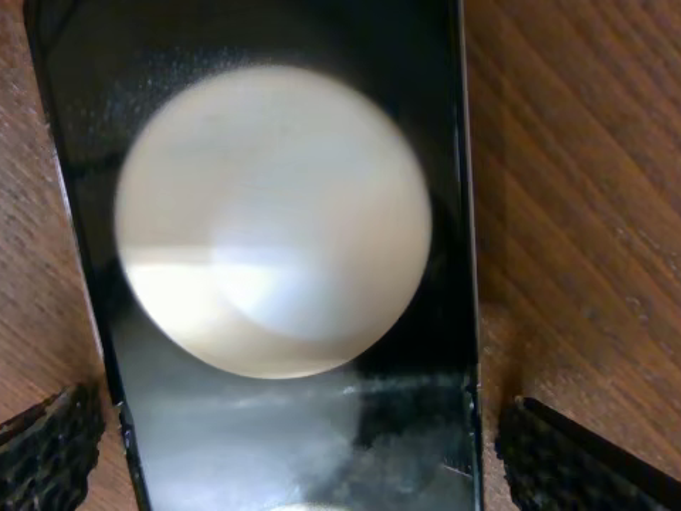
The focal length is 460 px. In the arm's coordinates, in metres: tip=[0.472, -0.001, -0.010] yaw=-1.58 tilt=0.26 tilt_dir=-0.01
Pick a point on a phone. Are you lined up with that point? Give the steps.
Phone: pixel (353, 439)
Going straight down, the gripper lands at: (304, 414)
Gap right in the picture ~ 0.010 m
Gap up in the picture ~ -0.006 m
Picture right, in the arm's axes = (cos(yaw), sin(yaw)) = (cos(-1.58), sin(-1.58)) = (-0.009, -1.000)
Picture up, in the arm's axes = (-sin(yaw), cos(yaw)) = (1.000, -0.009)
Move = gap right * picture right + gap up * picture up = 0.010 * (-0.009, -1.000) + (-0.006) * (1.000, -0.009) = (-0.006, -0.010) m
Goal = tip + move = (0.472, -0.001) + (-0.006, -0.010) = (0.466, -0.011) m
Distance to move = sqrt((-0.006)**2 + (-0.010)**2) = 0.012 m
Lined up (within 0.02 m)? 0.012 < 0.02, so yes
